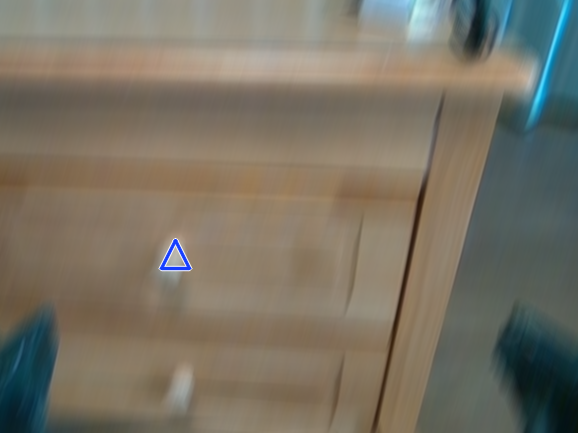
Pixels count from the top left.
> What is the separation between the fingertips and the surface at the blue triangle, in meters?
0.331 meters
